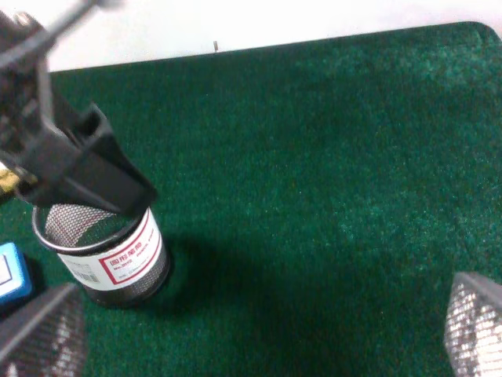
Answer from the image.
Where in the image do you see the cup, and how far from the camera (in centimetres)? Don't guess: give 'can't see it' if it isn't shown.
(110, 260), 35.1 centimetres
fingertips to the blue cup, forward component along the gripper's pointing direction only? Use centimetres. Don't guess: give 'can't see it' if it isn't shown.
can't see it
